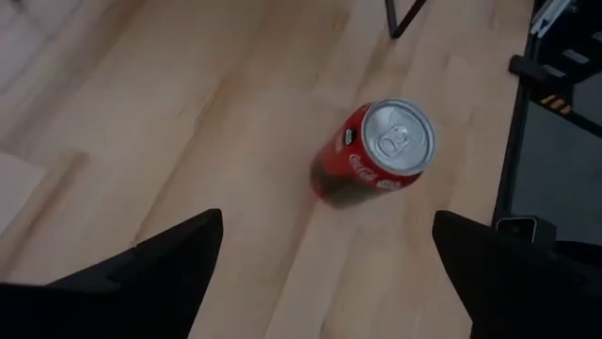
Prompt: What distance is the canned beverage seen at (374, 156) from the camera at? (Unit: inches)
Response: It's 7.7 in away.

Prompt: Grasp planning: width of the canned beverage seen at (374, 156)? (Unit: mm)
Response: 60 mm or so.

